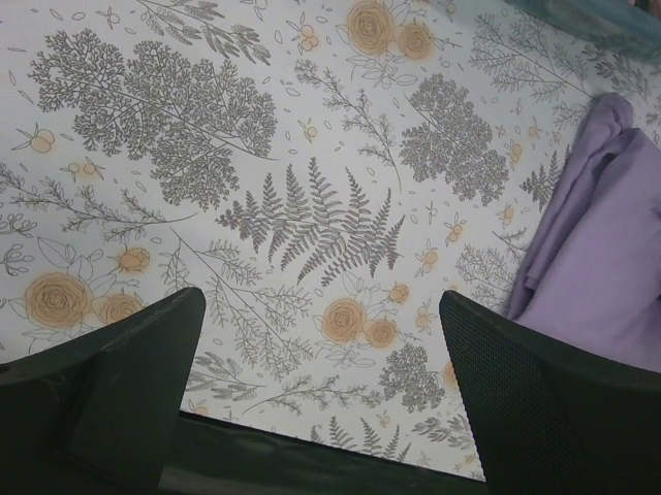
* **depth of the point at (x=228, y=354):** 32 cm.
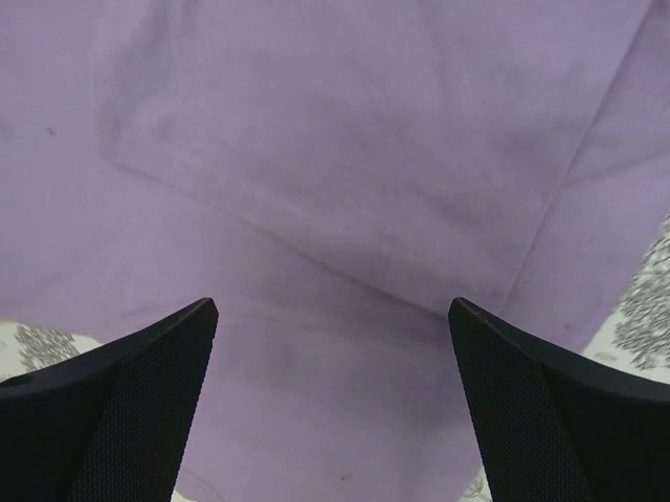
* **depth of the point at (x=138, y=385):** 9 cm.
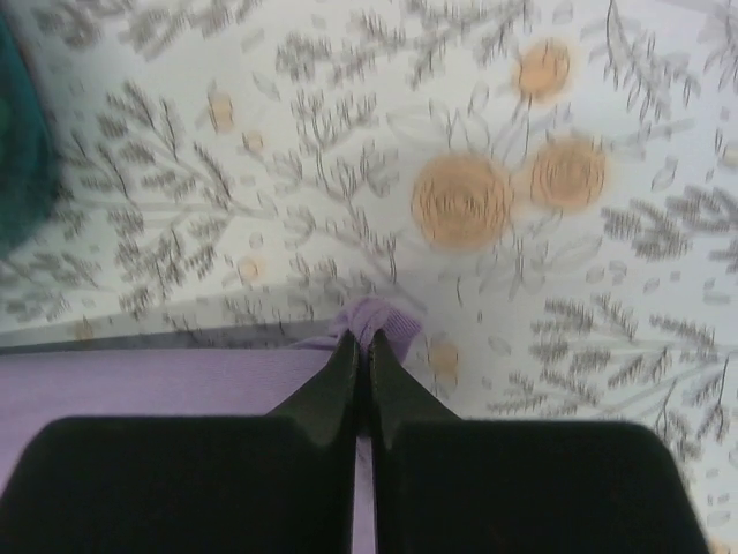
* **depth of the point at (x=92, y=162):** 20 cm.
